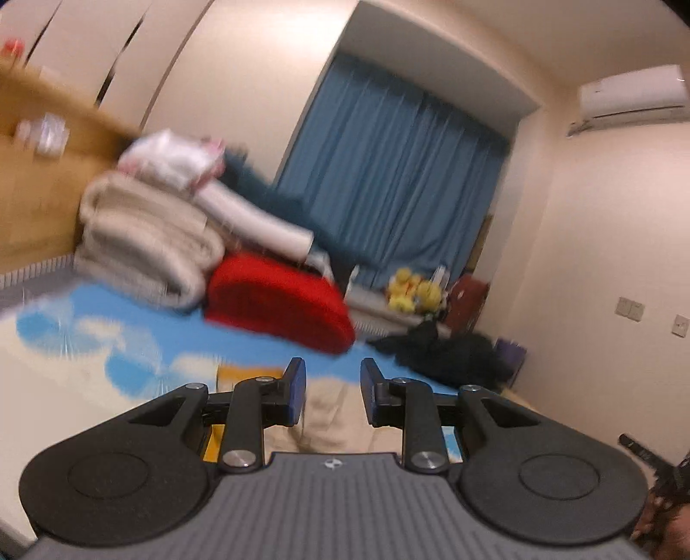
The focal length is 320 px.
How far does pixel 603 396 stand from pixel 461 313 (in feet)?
3.294

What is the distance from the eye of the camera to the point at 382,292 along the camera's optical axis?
2341 millimetres

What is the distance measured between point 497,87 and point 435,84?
0.515 m

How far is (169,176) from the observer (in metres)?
0.968

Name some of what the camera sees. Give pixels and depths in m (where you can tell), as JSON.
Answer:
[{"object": "air conditioner", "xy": [631, 97]}, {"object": "red folded blanket", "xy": [275, 297], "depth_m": 1.066}]

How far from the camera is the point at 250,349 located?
967mm

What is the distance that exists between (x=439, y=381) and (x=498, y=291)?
890mm

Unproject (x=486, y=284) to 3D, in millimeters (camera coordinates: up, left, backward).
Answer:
(14, -888, -1774)

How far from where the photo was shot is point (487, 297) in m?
1.832

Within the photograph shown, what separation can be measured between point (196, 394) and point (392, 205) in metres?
2.367

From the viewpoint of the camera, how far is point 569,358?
1348 millimetres

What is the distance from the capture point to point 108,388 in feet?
1.620

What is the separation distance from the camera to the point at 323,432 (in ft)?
1.810

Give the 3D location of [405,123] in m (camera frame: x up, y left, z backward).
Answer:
(1.252, -0.518, -2.194)

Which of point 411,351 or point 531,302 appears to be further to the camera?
point 531,302

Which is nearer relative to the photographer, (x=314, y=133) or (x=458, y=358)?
(x=458, y=358)

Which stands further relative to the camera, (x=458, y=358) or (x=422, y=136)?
(x=422, y=136)

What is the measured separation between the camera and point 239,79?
52.59 inches
